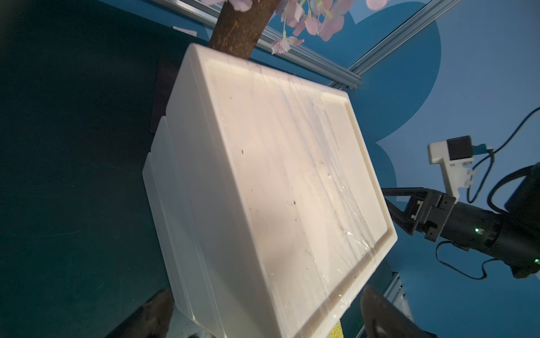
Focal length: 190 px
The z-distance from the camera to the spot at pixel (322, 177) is 154 mm.
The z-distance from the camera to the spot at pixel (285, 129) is 140 mm.
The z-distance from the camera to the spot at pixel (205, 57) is 111 mm.
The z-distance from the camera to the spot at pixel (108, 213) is 238 mm.
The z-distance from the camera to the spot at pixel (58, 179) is 218 mm.
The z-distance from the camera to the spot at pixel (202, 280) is 164 mm.
